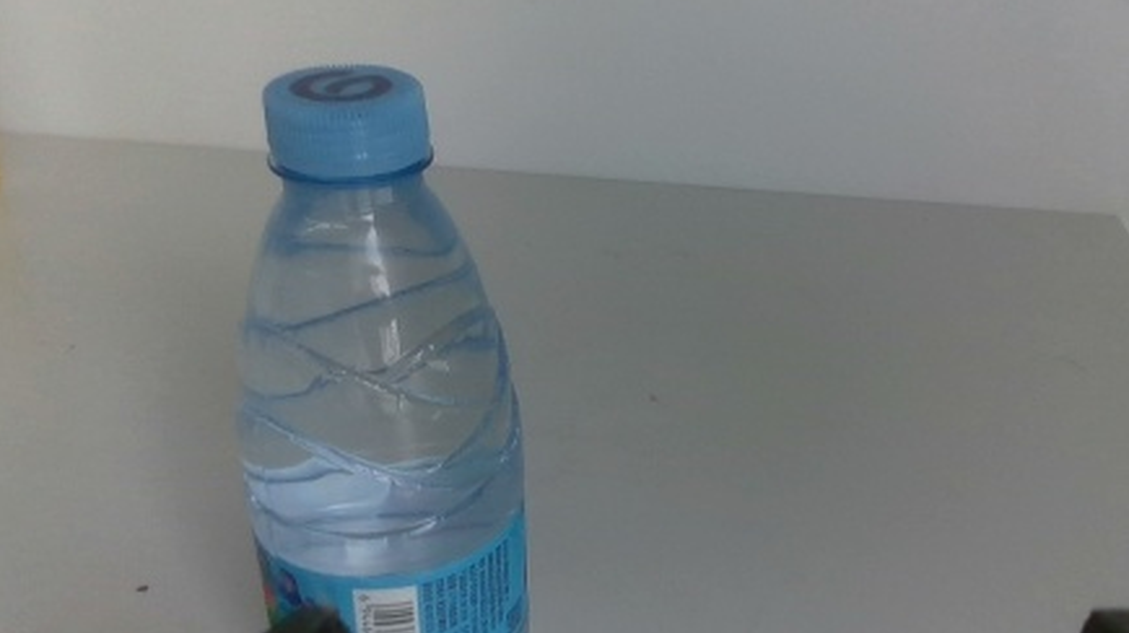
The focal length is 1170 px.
Query: Is the blue cap's width under 0.018 m?
Result: Nope
Query: Tell me how far into the scene the blue cap sits, measured from the camera. [m] Leave out the unit.
Result: 0.217
